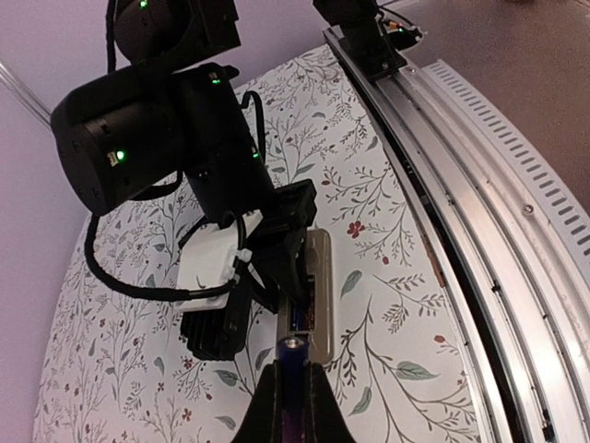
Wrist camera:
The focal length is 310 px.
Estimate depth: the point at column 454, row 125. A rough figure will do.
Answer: Roughly 0.32m from the viewpoint.
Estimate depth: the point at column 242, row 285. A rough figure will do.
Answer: Roughly 0.18m from the viewpoint.
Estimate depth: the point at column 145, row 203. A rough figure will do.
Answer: Roughly 0.56m from the viewpoint.
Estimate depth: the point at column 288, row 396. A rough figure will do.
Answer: Roughly 0.08m from the viewpoint.
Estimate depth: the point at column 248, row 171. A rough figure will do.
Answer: Roughly 0.21m from the viewpoint.
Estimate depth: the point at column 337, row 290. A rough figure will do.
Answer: Roughly 0.28m from the viewpoint.
